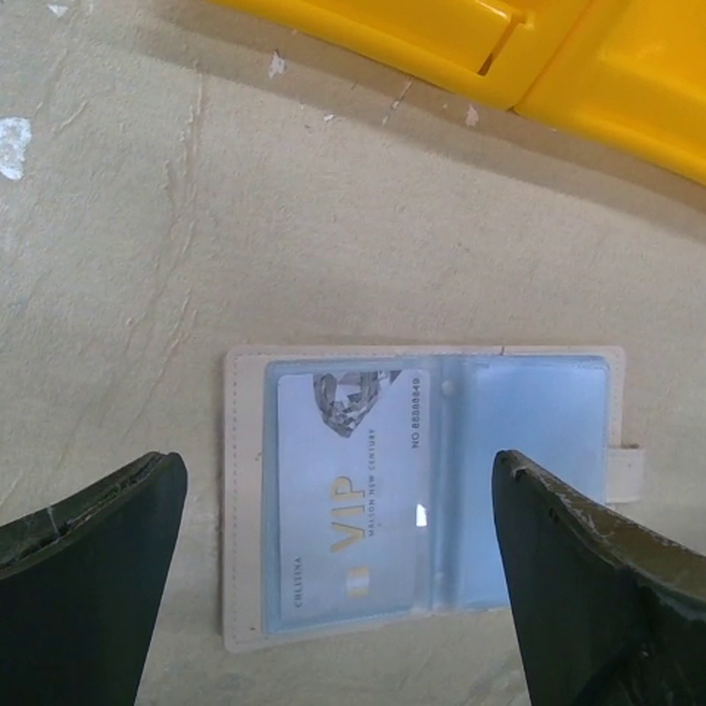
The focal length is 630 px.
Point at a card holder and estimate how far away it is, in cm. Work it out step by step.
Position in the image: (369, 430)
Opposite edges: (430, 349), (434, 614)
Apparent size = sqrt((434 - 430)^2 + (614 - 349)^2) = 265 px
Physical size ≈ 9.9 cm
Depth = focal length * physical size / apparent size = 630 * 9.9 / 265 = 23.5 cm
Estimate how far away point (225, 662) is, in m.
0.216
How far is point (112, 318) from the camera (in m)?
0.193
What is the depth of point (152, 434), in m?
0.200
